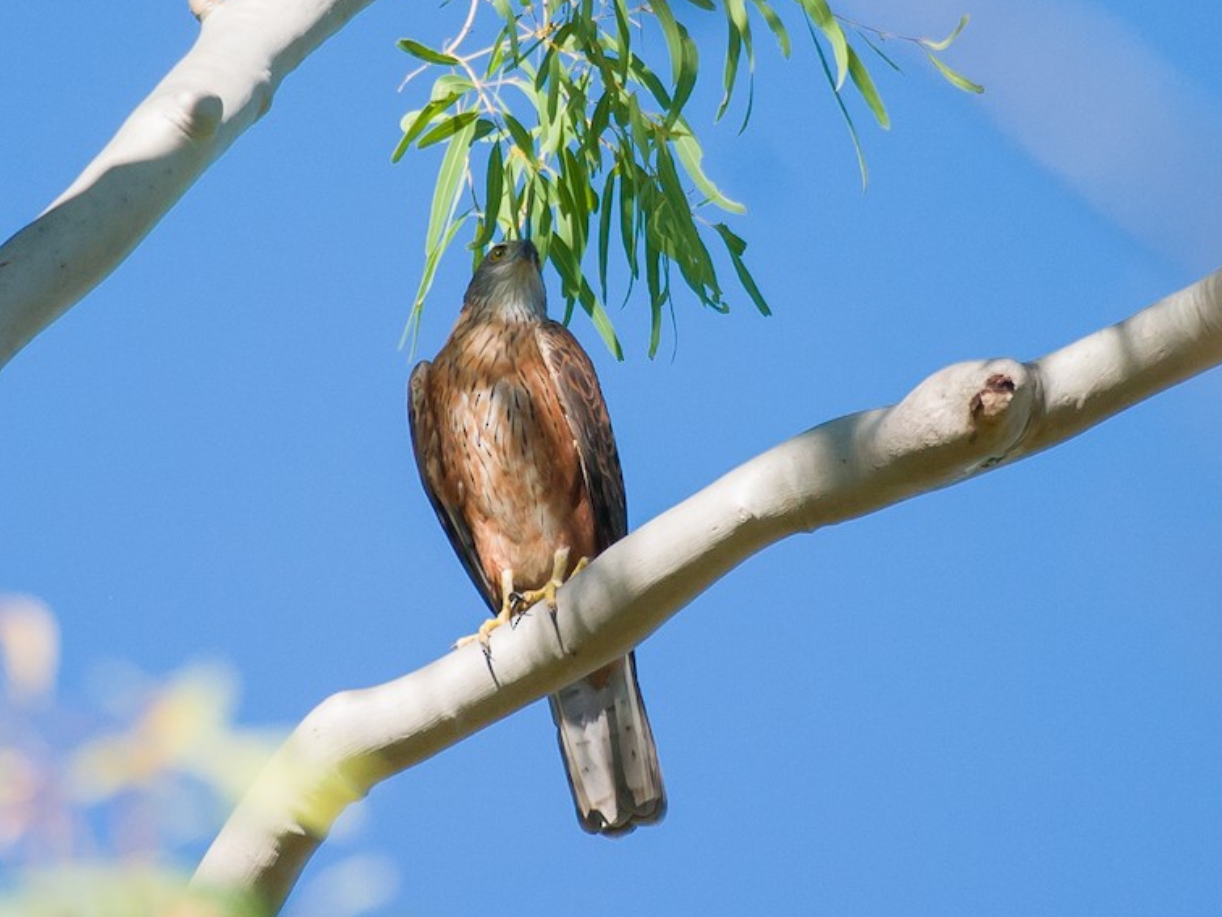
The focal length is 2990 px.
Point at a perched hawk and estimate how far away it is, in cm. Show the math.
Position in the image: (534, 503)
Edge pixels: (488, 253), (621, 828)
Size in pixels = √((621 - 488)² + (828 - 253)²) = 590 px
Physical size ≈ 47.0 cm
Depth = focal length × physical size / size in pixels = 2990 × 47.0 / 590 = 238.2 cm
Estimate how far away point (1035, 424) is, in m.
1.532
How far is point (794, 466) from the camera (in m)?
1.564
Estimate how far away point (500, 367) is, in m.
2.414
